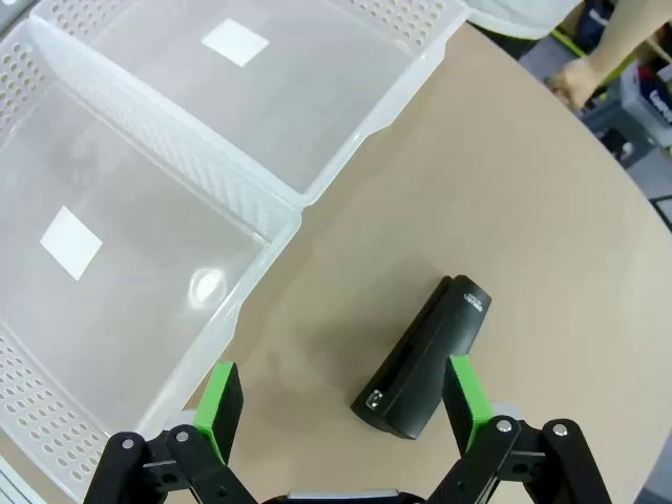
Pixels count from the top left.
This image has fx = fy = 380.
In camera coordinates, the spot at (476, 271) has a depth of 28.3 cm.
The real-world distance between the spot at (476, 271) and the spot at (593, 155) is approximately 20.2 cm.
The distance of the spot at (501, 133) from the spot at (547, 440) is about 29.0 cm.
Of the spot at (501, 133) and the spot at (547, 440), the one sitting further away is the spot at (501, 133).
